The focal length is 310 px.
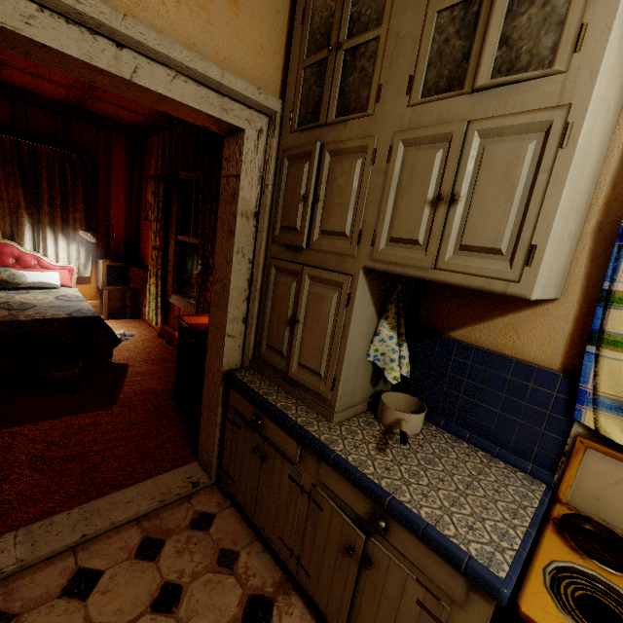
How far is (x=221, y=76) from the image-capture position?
140 centimetres

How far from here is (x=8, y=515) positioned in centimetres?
163

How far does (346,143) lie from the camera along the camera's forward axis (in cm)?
134

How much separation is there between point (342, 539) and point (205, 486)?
1.14 m

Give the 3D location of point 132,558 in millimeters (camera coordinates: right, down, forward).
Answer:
(-869, 1201, 1516)

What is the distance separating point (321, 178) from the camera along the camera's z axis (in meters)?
1.45

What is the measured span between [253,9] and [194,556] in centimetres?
268

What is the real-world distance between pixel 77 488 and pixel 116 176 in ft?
14.9

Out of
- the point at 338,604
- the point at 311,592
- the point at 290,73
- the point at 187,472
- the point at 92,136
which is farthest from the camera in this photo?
the point at 92,136

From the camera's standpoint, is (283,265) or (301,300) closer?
(301,300)

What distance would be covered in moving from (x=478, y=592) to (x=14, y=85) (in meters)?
6.09

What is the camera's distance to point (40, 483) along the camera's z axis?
184cm

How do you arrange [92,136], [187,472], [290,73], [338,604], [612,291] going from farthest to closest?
[92,136] → [187,472] → [290,73] → [338,604] → [612,291]

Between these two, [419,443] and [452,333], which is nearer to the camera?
[419,443]

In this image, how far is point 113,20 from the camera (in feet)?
3.65

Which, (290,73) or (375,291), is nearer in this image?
(375,291)

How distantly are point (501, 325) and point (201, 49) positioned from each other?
1.80 metres

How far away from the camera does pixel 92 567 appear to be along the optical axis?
1452mm

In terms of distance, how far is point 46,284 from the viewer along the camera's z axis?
4059 millimetres

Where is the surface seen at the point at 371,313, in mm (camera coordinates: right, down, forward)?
(279, 11, 1450)

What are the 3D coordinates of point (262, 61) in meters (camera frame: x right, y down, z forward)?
(-0.25, -1.25, 1.56)

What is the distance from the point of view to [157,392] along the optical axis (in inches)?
118

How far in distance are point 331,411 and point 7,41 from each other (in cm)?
184
